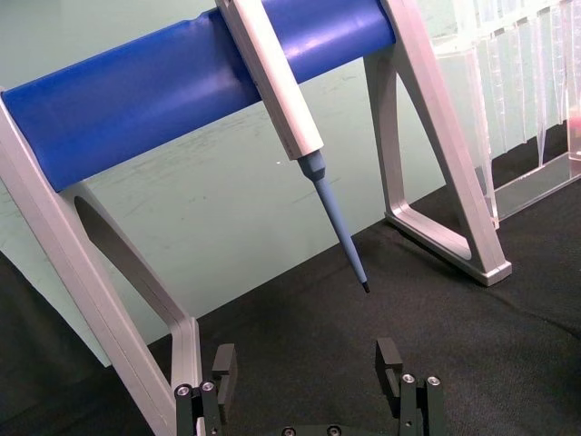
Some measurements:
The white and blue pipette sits 21.9 centimeters from the camera.
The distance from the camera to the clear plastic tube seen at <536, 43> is 37.5 centimeters.
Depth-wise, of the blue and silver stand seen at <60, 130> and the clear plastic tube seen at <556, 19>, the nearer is the blue and silver stand.
